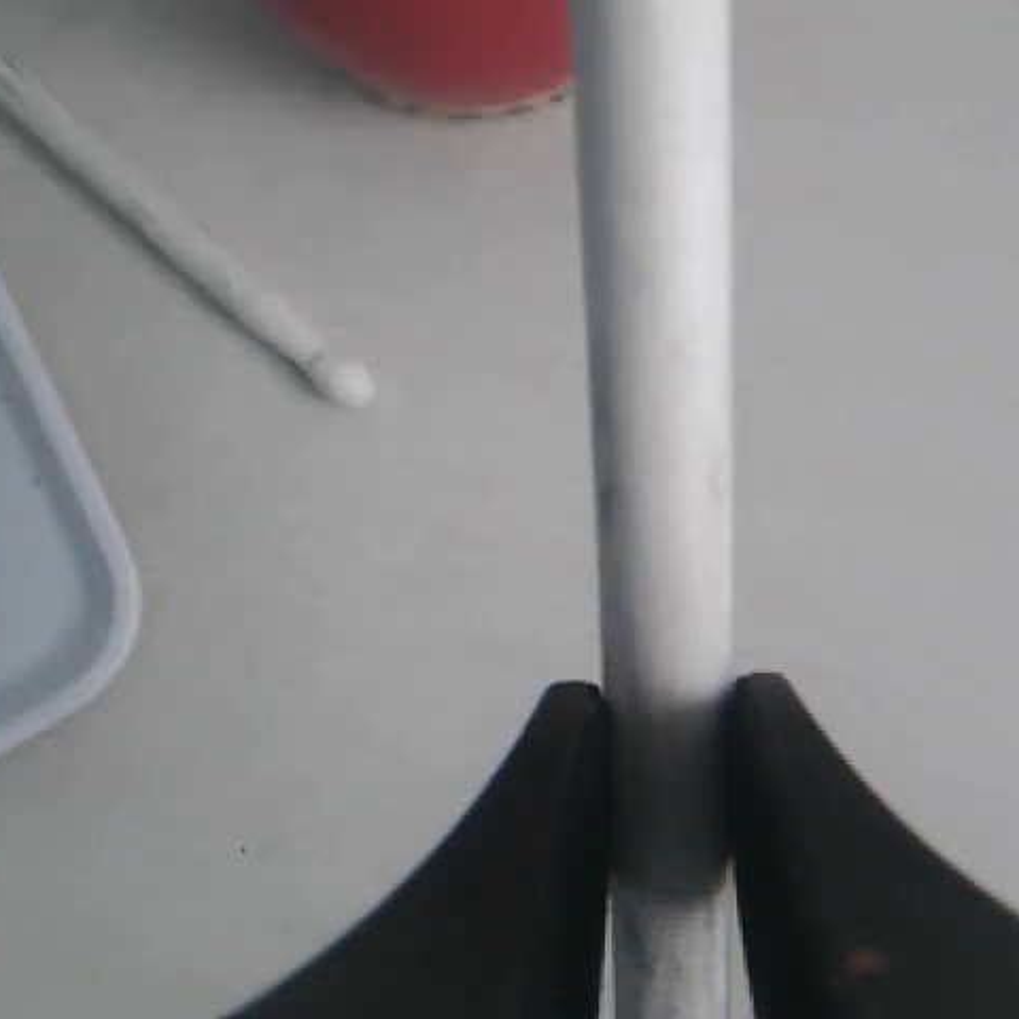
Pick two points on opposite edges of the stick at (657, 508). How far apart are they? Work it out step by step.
Actual size ≈ 1.2 cm
Edges: (599, 510), (728, 507)
Apparent size = √((728 − 599)² + (510 − 507)²) = 129 px
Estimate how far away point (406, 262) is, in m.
0.31
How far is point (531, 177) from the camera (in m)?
0.31
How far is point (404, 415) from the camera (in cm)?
30.2
